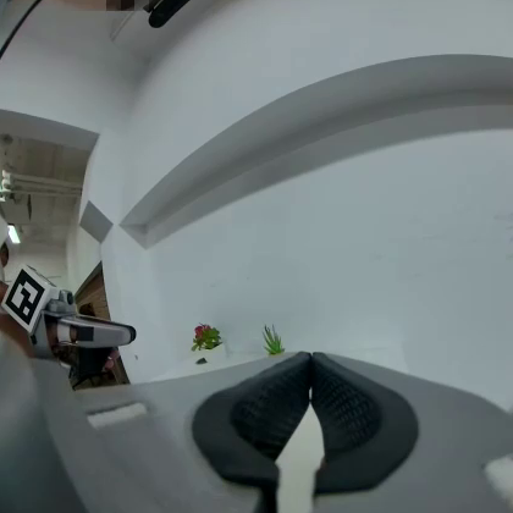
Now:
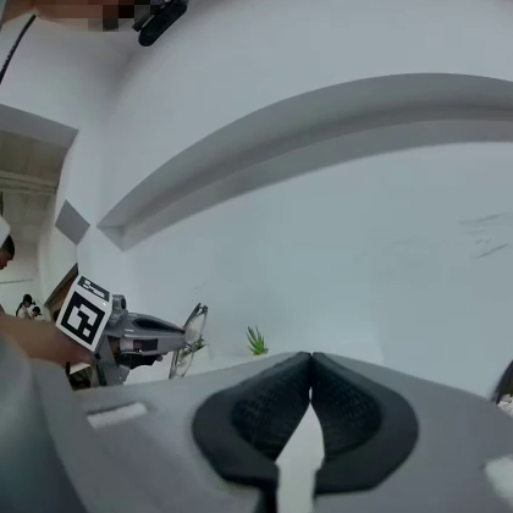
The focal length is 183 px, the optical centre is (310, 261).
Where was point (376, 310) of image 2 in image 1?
[401, 313]
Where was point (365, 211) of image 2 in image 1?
[390, 205]
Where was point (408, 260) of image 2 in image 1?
[437, 259]
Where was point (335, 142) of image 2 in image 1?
[355, 132]
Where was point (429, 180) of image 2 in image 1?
[458, 170]
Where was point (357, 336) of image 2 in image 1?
[379, 340]
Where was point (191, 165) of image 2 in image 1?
[208, 162]
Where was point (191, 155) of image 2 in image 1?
[207, 152]
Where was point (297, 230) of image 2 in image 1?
[317, 226]
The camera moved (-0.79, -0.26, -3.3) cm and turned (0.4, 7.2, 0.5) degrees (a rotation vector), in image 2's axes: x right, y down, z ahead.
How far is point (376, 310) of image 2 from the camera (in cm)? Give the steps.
In image 1: (401, 313)
Lens distortion: too large to triangulate
Estimated depth ≈ 54.1 cm
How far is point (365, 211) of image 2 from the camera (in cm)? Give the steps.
In image 1: (390, 205)
Lens distortion: small
Corrected for the turn = (390, 205) rotated by (-0.4, -7.2, -0.5) degrees = (363, 208)
Shift in y = 208 - 211 = -3 px, too small to triangulate
Estimated depth ≈ 53.7 cm
